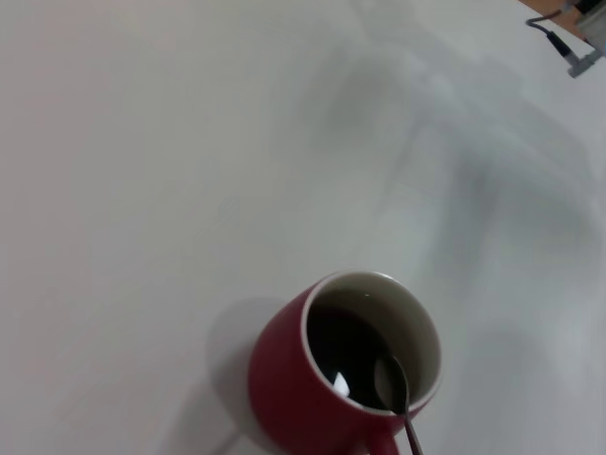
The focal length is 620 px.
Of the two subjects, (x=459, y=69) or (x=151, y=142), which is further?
(x=459, y=69)

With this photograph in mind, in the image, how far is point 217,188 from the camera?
1.417 feet

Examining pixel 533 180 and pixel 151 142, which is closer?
pixel 151 142

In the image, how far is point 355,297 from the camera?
1.165 feet

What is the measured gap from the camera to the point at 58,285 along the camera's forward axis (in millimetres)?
354

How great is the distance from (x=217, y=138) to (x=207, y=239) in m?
0.089

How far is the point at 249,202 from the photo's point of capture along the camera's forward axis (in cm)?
43.6

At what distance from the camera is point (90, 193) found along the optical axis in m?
0.393

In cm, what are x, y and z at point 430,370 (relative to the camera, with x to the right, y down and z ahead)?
(6.7, 7.5, 32.6)

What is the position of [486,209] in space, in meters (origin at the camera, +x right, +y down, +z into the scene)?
(0.156, -0.015, 0.526)

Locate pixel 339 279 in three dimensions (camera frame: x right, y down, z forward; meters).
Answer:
(0.020, 0.027, 0.326)

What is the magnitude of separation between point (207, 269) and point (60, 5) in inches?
9.38

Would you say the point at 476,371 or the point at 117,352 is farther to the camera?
the point at 476,371

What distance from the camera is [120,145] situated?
1.380ft

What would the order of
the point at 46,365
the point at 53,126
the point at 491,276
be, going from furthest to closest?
1. the point at 491,276
2. the point at 53,126
3. the point at 46,365

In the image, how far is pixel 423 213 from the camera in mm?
495

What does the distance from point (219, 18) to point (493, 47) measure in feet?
1.011

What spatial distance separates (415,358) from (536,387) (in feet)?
0.492

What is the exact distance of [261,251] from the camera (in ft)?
1.370

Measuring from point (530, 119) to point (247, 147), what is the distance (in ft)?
1.031

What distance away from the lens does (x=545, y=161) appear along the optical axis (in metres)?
0.593

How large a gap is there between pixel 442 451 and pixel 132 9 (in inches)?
15.66

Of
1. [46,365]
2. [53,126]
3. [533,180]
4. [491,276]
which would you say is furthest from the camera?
[533,180]
